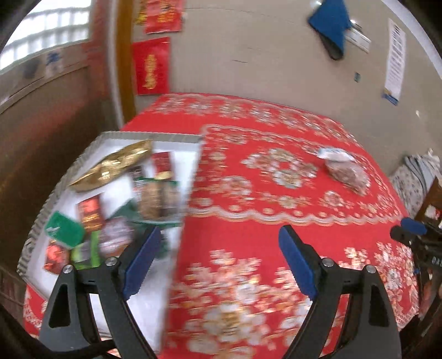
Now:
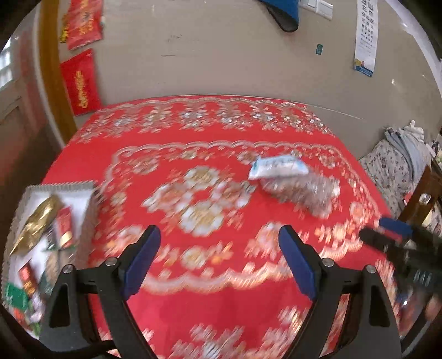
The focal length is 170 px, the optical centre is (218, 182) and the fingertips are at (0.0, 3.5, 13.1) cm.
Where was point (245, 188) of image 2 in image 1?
[311, 167]
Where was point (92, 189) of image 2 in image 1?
[196, 143]
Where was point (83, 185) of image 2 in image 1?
[185, 138]
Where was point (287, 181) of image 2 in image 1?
[340, 165]
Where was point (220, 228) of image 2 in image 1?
[301, 187]
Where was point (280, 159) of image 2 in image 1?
[335, 149]
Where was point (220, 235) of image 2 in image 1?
[301, 192]
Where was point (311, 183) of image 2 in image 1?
[354, 170]
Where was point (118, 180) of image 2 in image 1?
[213, 144]
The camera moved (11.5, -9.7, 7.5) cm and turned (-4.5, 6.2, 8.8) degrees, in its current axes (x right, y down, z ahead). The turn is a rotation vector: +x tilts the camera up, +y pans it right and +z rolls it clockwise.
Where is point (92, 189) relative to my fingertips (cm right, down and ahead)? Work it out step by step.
Match in image 1: (196, 143)
Lens distortion: too large to triangulate
Depth by eye ~ 21.3 cm
Right of the camera ~ -19.8 cm
Down from the camera ~ 1.0 cm
From the fingertips = (right, down, depth) - fingertips = (-19.8, 1.0, 21.3) - (0.0, 3.5, 13.1) = (-19.8, -2.5, 8.2) cm
Between the fingers? no
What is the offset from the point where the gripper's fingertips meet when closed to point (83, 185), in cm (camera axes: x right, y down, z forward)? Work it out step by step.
Match in image 1: (185, 138)
Lens distortion: too large to triangulate
Depth by eye ~ 20.9 cm
Right of the camera ~ -21.8 cm
Down from the camera ~ 0.4 cm
From the fingertips = (right, down, depth) - fingertips = (-21.8, 0.4, 20.9) - (0.0, 3.5, 13.1) = (-21.8, -3.1, 7.8) cm
Between the fingers? no
